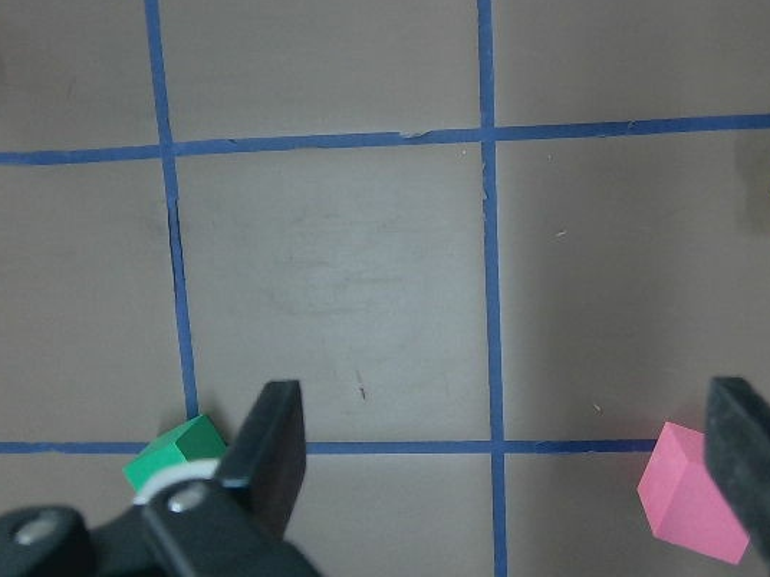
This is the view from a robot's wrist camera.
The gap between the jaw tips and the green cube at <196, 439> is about 42.4 centimetres.
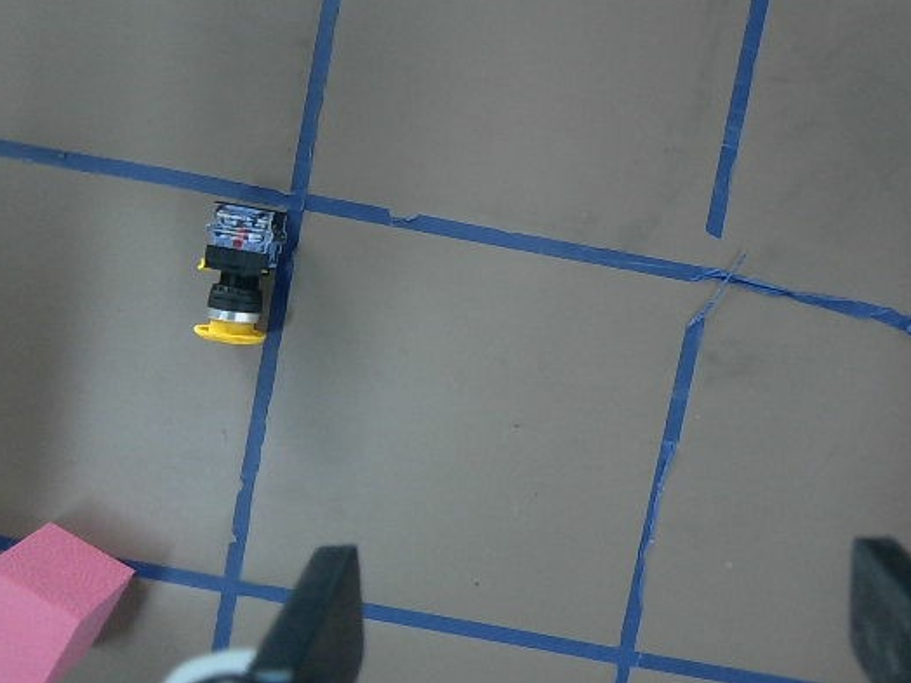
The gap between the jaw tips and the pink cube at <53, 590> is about 40.3 centimetres.
